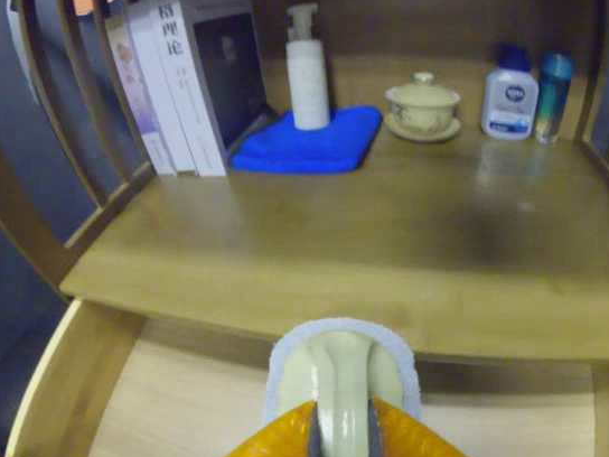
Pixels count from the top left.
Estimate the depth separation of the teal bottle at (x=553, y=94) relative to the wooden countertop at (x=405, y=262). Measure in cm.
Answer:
8.6 cm
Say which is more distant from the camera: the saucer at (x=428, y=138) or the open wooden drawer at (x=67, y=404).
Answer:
the saucer
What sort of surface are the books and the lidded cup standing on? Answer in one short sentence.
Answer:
They are standing on a brown wooden shelf or desktop.
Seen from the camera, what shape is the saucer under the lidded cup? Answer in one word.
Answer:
Round
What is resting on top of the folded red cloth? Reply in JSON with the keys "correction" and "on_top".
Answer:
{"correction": "The folded cloth is blue, not red.", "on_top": "a white pump bottle"}
